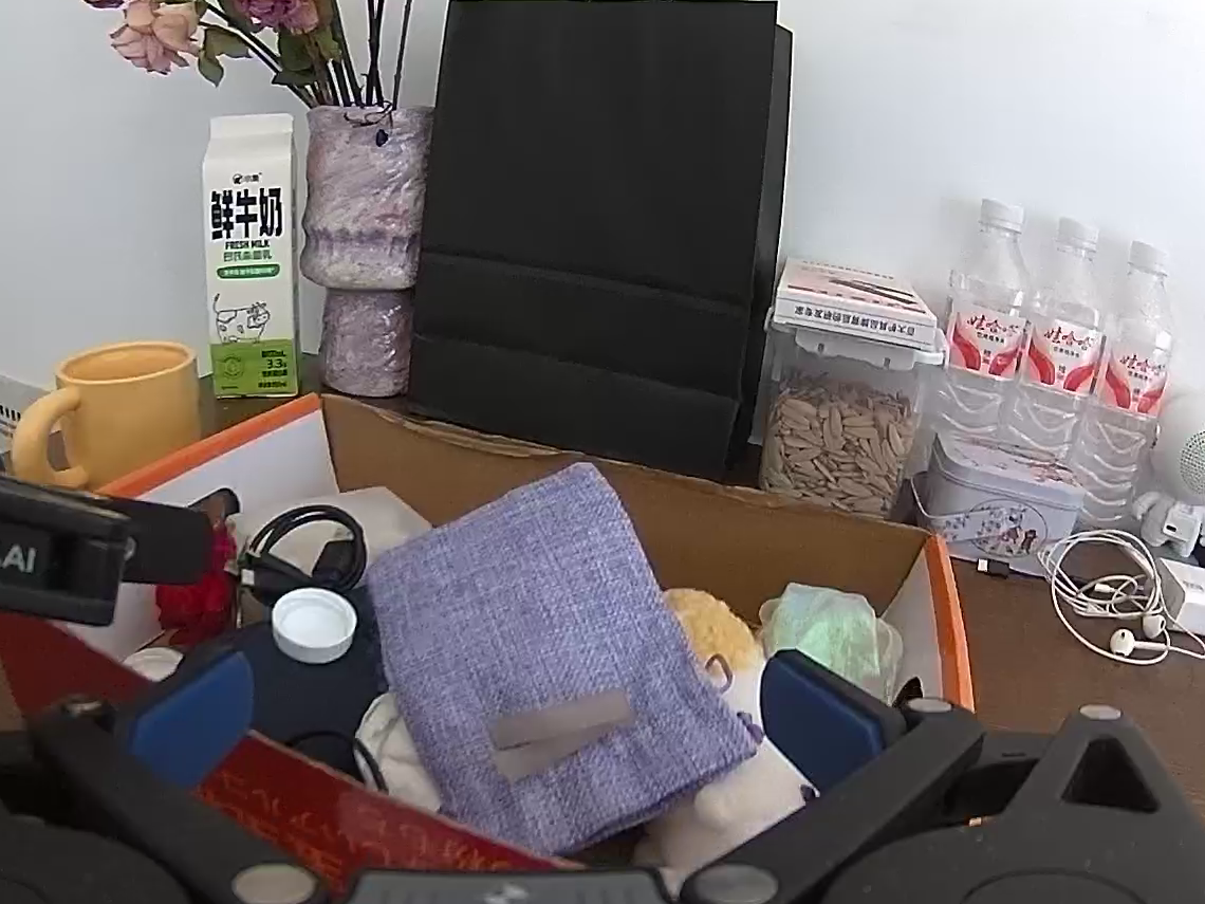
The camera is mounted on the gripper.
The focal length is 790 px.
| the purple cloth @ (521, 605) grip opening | 9.4 centimetres |
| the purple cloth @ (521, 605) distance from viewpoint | 25.9 centimetres |
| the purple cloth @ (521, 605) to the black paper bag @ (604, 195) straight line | 34.4 centimetres |
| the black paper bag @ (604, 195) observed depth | 50.8 centimetres |
